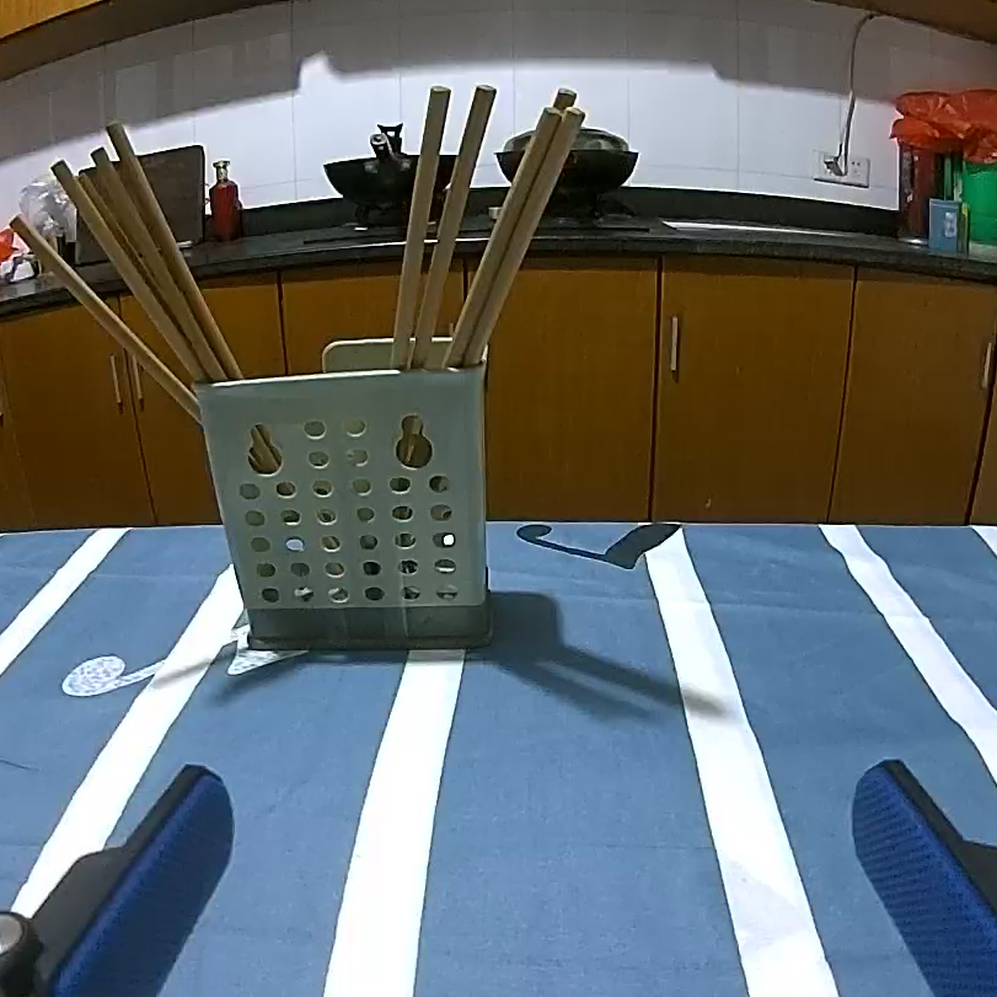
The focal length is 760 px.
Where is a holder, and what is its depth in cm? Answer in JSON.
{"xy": [362, 547], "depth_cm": 35.5}
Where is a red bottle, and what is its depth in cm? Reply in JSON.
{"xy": [225, 203], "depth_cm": 174.5}
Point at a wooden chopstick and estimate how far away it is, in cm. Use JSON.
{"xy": [402, 348], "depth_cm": 30.7}
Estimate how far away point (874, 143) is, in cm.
174.7
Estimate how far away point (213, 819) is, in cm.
10.4
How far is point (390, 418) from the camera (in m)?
0.322
